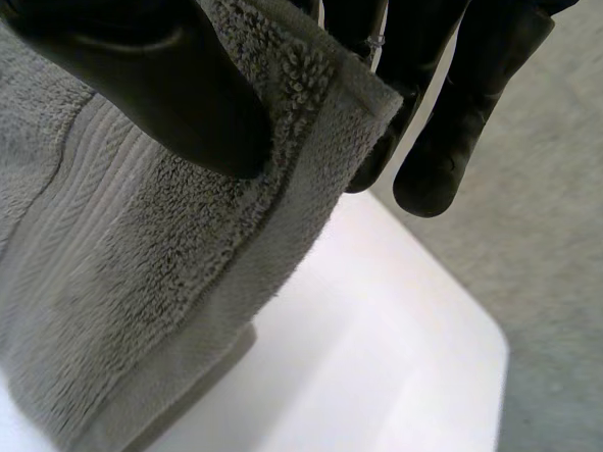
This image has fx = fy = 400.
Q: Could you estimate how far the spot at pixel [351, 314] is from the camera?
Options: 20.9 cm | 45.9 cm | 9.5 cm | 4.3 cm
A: 45.9 cm
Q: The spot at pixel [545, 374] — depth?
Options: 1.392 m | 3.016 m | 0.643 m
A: 0.643 m
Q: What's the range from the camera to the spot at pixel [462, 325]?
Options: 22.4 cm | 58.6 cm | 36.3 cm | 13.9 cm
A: 58.6 cm
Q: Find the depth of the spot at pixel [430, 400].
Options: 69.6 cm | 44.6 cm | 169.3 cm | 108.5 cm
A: 44.6 cm
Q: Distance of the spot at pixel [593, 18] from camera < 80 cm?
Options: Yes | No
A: Yes
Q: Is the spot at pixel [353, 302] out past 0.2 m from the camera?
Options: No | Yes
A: Yes
